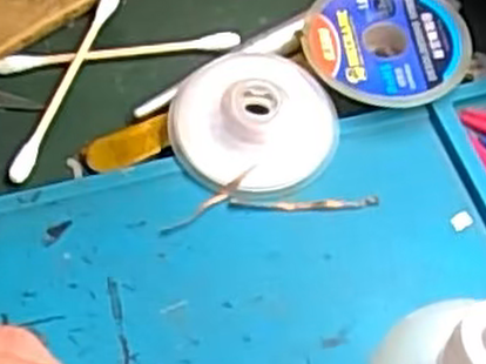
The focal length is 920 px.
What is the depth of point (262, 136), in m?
0.24
